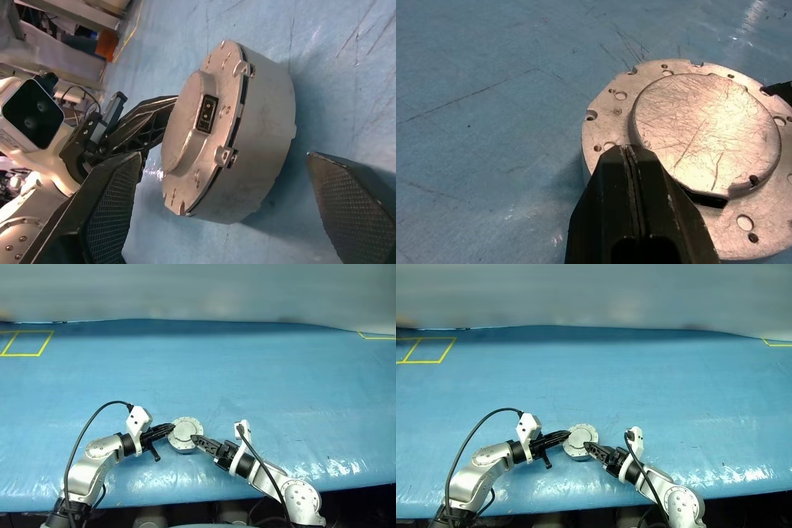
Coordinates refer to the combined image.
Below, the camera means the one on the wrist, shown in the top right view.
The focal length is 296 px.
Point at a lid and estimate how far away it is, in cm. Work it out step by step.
Location: (705, 133)
Opposite edges: (657, 80), (758, 181)
Size in pixels = √((758 − 657)² + (181 − 80)²) = 143 px
Real size ≈ 5.6 cm
Depth = focal length × real size / size in pixels = 296 × 5.6 / 143 = 11.6 cm
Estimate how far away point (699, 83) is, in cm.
12.9
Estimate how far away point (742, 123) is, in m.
0.113
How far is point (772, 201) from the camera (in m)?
0.098
